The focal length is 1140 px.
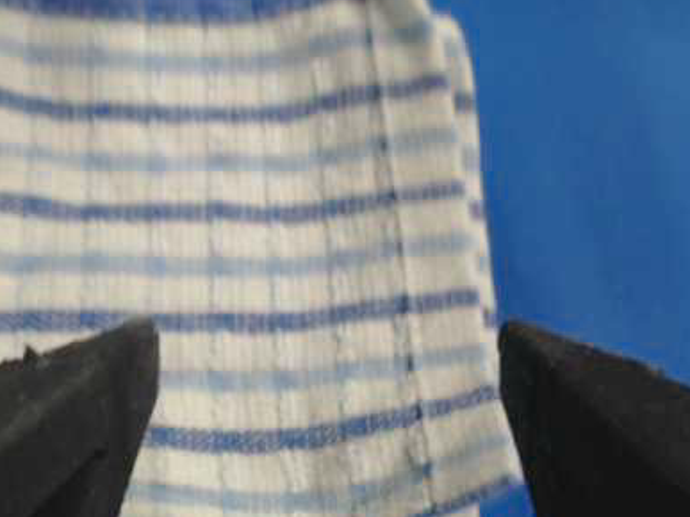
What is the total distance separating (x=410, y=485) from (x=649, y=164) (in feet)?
0.380

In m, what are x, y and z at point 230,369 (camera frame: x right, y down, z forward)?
(-0.025, 0.024, 0.244)

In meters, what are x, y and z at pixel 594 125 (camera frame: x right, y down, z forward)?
(0.065, -0.035, 0.299)

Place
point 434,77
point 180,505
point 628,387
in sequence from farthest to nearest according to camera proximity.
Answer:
1. point 434,77
2. point 180,505
3. point 628,387

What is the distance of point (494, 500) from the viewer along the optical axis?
0.815 feet

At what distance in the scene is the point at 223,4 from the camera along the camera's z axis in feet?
0.946

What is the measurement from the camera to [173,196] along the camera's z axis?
0.262m

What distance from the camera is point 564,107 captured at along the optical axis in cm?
30.0

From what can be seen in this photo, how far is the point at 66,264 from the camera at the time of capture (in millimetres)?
249

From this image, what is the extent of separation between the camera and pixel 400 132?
0.273 m

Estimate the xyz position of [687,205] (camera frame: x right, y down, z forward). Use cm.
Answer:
(8.7, -1.3, 29.3)

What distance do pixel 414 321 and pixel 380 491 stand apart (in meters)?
0.041

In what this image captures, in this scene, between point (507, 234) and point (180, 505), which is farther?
point (507, 234)

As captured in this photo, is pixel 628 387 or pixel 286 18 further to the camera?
pixel 286 18

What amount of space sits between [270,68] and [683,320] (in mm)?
118

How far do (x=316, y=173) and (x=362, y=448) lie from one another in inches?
2.70

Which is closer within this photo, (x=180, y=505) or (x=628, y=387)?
(x=628, y=387)

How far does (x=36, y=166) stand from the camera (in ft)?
0.849

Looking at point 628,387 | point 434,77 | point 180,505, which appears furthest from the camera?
point 434,77

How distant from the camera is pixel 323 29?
285mm

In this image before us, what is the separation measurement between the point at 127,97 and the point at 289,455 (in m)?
0.096

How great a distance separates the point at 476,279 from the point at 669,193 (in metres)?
0.067

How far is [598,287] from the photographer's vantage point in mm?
277
